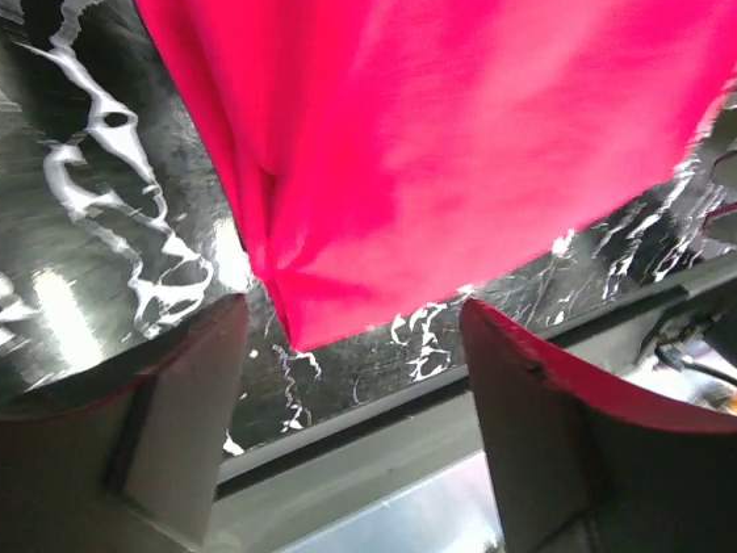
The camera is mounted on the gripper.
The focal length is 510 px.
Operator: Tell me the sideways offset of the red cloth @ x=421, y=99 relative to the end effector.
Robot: Estimate: 0.7 in to the right.
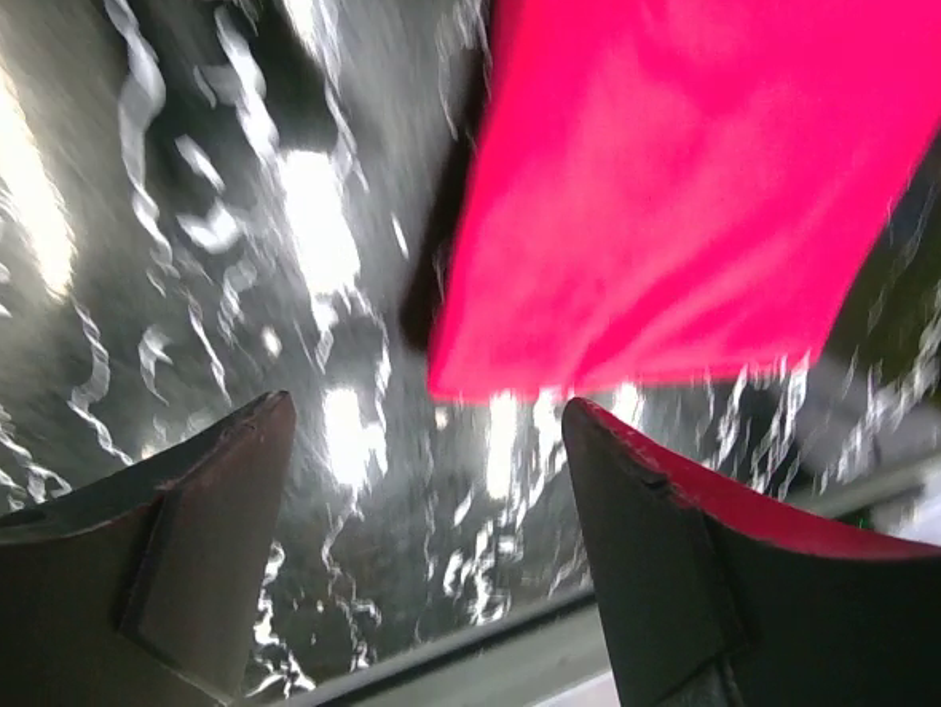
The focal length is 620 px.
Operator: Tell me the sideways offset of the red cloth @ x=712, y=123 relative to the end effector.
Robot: Estimate: 4.0 in to the right.
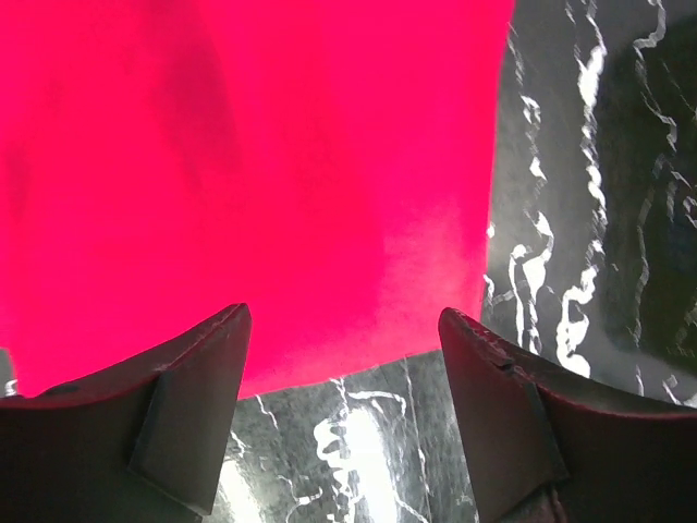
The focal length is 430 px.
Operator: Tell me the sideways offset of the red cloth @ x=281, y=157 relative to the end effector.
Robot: Estimate: 1.1 in to the left.
